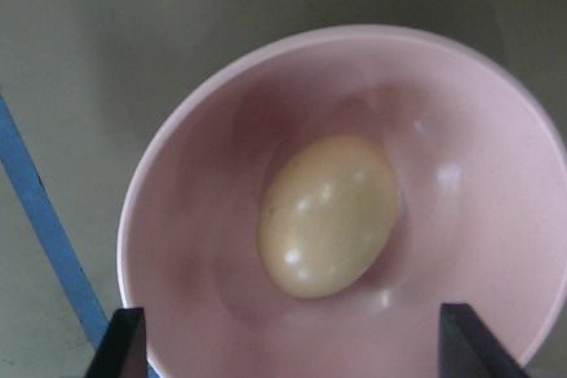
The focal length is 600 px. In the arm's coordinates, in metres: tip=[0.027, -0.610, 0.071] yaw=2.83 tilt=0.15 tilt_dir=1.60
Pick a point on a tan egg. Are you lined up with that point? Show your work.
Tan egg: at (332, 203)
Spot straight below the gripper: (272, 255)
Gap right in the picture ≈ 0.019 m
Gap up in the picture ≈ 0.019 m
Picture right, in the arm's axes = (cos(yaw), sin(yaw)) = (cos(2.83), sin(2.83)) = (-0.952, 0.307)
Picture up, in the arm's axes = (-sin(yaw), cos(yaw)) = (-0.307, -0.952)
Move = gap right × picture right + gap up × picture up = 0.019 × (-0.952, 0.307) + 0.019 × (-0.307, -0.952) = (-0.024, -0.012) m
Goal = tip + move = (0.027, -0.610) + (-0.024, -0.012) = (0.003, -0.622) m
Length of the move = √((-0.024)² + (-0.012)²) = 0.027 m
Lined up (within 0.02 m)? 0.027 ≥ 0.02, so no
